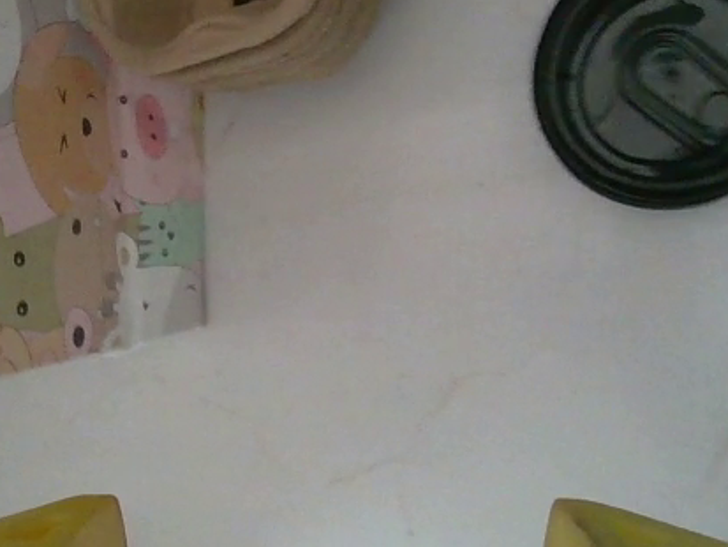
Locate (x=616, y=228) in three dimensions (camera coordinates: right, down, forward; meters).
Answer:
(0.099, -0.018, 0.280)

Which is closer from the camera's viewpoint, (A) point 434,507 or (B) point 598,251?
(B) point 598,251

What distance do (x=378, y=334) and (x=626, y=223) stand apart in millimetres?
116

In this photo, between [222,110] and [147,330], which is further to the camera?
[222,110]

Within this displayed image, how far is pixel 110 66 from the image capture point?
28.2 cm

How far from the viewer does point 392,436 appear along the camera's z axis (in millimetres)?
320

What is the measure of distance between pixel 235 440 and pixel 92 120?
17.2 cm

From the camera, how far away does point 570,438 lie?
291mm

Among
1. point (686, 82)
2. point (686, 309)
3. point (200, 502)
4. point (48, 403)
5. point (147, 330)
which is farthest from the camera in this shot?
point (48, 403)

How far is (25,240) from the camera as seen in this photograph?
0.240 m

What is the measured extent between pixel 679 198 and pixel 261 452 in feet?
0.734

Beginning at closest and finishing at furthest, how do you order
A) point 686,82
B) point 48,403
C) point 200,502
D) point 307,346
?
point 686,82
point 307,346
point 200,502
point 48,403

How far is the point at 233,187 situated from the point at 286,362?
0.091 meters

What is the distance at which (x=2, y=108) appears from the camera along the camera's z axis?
22.7cm

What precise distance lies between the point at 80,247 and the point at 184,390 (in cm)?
12.0

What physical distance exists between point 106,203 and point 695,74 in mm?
228

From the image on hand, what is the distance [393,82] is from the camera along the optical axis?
1.016ft

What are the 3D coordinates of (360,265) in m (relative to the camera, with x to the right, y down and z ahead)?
(-0.002, -0.004, 0.321)

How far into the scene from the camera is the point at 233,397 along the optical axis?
1.152ft

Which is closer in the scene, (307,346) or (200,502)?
(307,346)

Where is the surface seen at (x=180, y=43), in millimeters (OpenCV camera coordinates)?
(-68, -84, 252)

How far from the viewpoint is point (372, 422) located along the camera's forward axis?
323 millimetres

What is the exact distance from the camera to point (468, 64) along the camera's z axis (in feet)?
0.976
